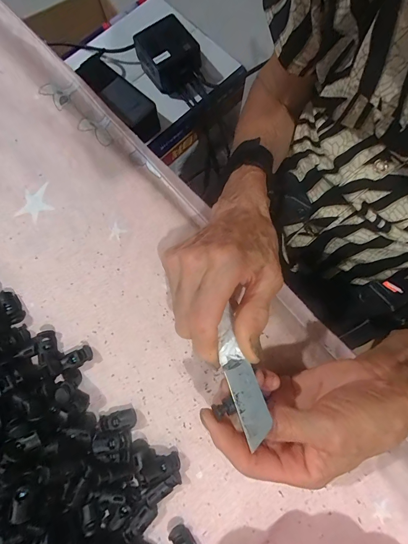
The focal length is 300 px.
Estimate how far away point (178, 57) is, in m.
0.44
